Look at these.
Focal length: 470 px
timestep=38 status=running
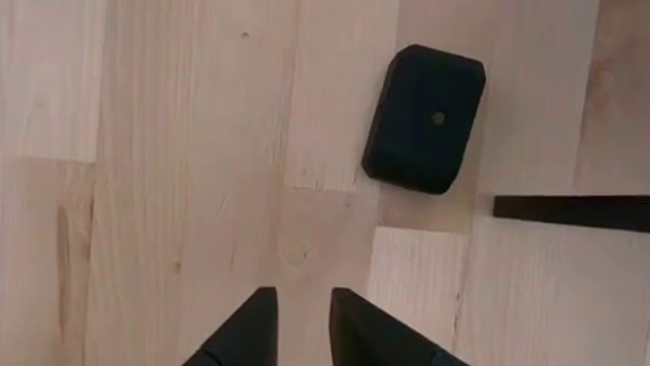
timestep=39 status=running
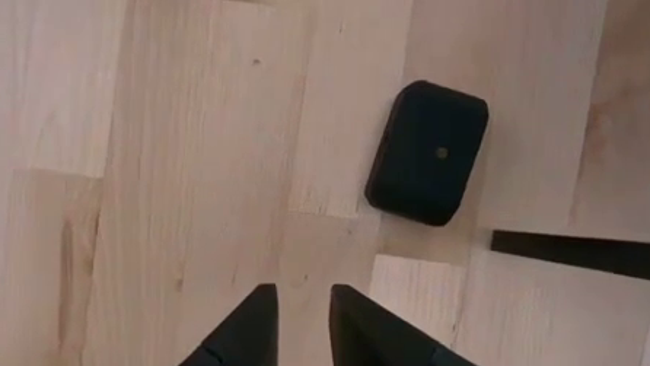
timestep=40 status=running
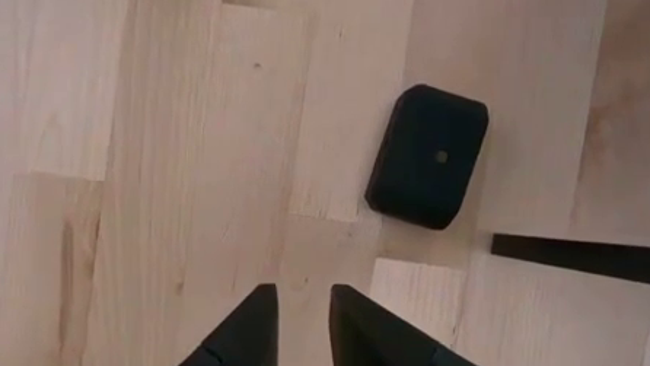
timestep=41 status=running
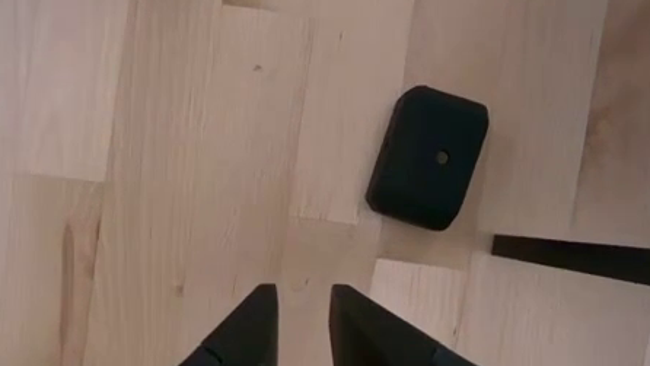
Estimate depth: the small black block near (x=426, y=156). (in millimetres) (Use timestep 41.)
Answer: roughly 213 millimetres
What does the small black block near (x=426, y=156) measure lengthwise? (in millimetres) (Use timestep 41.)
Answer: roughly 63 millimetres
